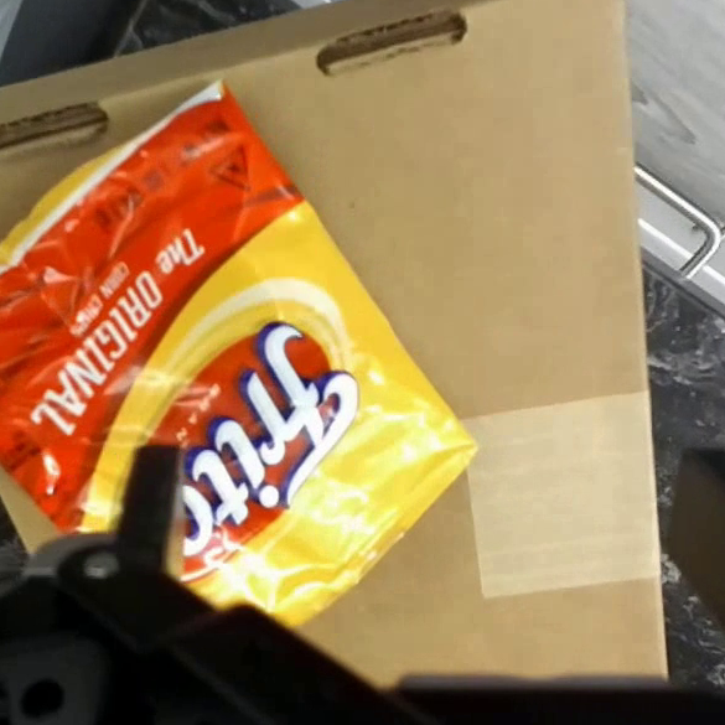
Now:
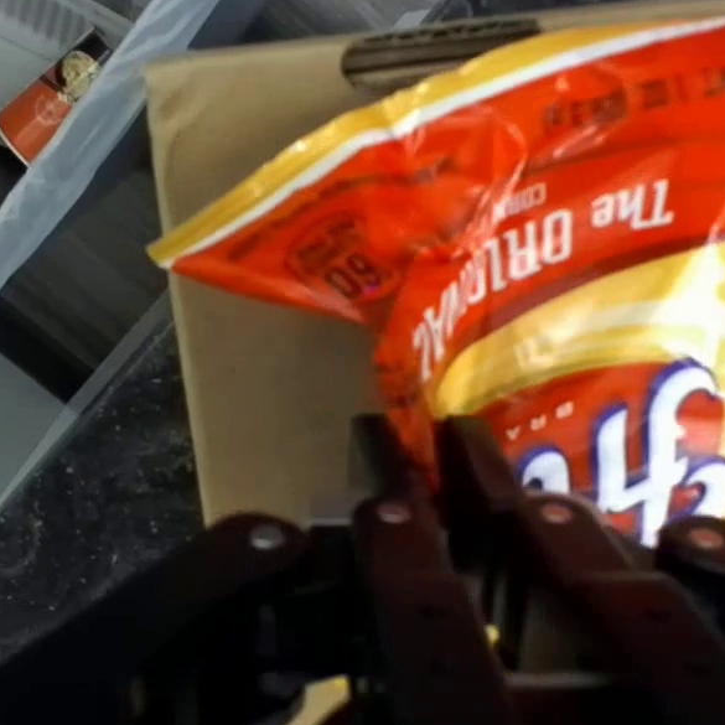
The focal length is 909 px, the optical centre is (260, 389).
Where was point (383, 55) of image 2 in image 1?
[5, 136]
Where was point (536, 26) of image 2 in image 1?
[97, 106]
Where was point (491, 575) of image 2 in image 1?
on the gripper
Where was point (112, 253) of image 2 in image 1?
hidden
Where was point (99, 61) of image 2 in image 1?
out of view
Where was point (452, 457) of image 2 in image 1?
moved
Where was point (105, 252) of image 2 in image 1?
hidden
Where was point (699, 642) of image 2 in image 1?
on the gripper
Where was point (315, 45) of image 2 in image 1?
out of view
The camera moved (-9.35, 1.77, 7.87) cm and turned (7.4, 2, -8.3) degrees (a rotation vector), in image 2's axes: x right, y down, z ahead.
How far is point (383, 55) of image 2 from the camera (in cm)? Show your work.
In image 1: (5, 136)
Lens distortion: small
Corrected for the turn = (5, 136) rotated by (-7.4, -2, 8.3) degrees = (9, 221)
Parallax in x = 9 − 383 = -374 px
Pixels from centre = 9 − 260 = -251 px
Depth = (focal length × move right − pixels from centre × move ahead) ÷ parallax = (909 × (-9.35) − (-251) × 7.87) ÷ (-374) = (-8499.15 − (-1975.37)) ÷ (-374) = -6523.78 ÷ (-374) = 17.4 cm
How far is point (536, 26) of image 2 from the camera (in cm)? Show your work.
In image 1: (97, 106)
Lens distortion: small
Corrected for the turn = (97, 106) rotated by (-7.4, -2, 8.3) degrees = (103, 207)
Parallax in x = 103 − 536 = -433 px
Pixels from centre = 103 − 260 = -157 px
Depth = (focal length × move right − pixels from centre × move ahead) ÷ parallax = (909 × (-9.35) − (-157) × 7.87) ÷ (-433) = (-8499.15 − (-1235.59)) ÷ (-433) = -7263.56 ÷ (-433) = 16.8 cm
